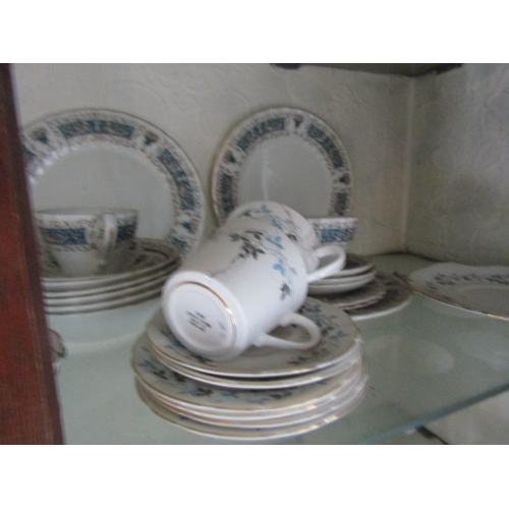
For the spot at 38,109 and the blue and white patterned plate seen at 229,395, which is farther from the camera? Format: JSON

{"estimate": "spot at 38,109"}

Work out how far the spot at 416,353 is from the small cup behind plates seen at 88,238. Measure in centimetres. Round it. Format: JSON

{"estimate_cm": 35}

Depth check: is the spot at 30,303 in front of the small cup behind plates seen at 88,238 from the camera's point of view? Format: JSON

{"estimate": true}

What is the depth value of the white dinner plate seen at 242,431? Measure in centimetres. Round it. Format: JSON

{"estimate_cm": 40}

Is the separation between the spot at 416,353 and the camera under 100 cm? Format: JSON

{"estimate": true}

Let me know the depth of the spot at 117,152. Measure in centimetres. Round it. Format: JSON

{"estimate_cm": 70}

